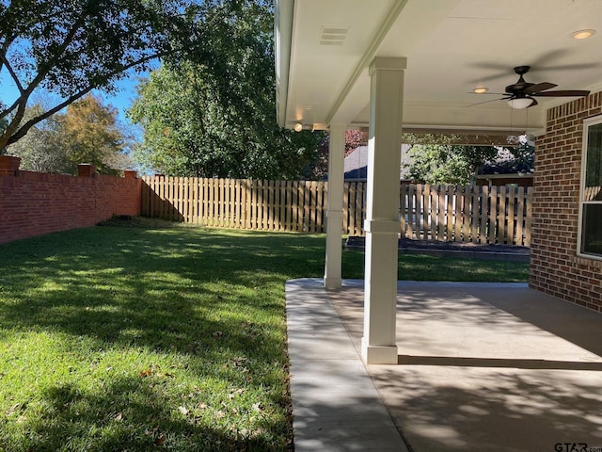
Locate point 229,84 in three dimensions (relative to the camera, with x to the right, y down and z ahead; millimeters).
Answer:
(-1818, -3577, 11695)

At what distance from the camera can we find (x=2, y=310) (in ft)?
15.7

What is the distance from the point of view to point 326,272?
6.86m

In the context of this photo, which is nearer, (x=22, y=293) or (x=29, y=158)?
(x=22, y=293)

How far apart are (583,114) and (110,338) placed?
20.4 ft

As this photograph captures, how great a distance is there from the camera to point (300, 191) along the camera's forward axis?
50.8ft

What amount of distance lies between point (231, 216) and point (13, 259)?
865cm

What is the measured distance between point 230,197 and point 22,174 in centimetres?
680

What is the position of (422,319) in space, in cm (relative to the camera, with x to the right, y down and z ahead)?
(142, 109, 539)

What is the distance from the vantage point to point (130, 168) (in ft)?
110

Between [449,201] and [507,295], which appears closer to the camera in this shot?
[507,295]

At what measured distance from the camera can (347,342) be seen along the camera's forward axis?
4.46 meters

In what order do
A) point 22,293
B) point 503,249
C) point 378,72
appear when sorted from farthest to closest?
point 503,249, point 22,293, point 378,72

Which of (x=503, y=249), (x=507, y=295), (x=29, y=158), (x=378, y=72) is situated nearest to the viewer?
(x=378, y=72)

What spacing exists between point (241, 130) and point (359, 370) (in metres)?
15.1

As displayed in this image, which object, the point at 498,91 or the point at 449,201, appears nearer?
the point at 498,91

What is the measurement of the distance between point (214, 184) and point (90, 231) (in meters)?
4.92

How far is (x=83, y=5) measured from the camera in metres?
8.95

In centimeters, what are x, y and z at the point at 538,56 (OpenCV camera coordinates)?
(226, -161, 440)

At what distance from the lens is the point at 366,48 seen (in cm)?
377

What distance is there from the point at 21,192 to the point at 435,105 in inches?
338

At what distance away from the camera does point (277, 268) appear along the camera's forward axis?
816 centimetres

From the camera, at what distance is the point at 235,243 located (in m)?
11.3
